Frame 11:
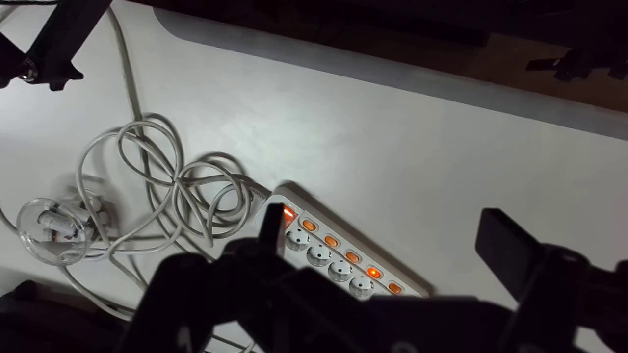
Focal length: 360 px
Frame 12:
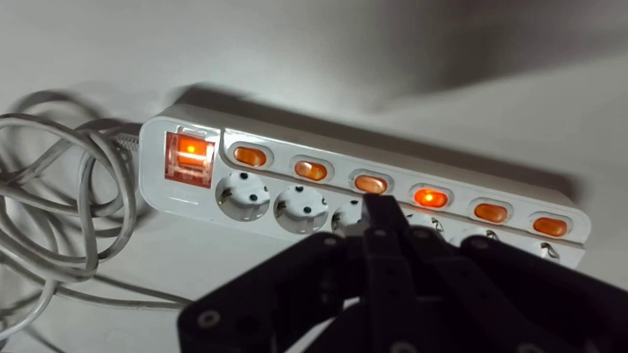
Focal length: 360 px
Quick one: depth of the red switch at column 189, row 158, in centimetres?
24.5 cm
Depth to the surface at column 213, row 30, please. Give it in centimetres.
24.5 cm
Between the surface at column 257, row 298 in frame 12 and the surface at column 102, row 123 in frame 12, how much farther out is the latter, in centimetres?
18.9 cm
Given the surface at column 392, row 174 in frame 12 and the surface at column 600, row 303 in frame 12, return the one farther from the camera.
The surface at column 392, row 174 in frame 12
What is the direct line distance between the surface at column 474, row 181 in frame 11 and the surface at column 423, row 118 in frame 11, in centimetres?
12.3 cm
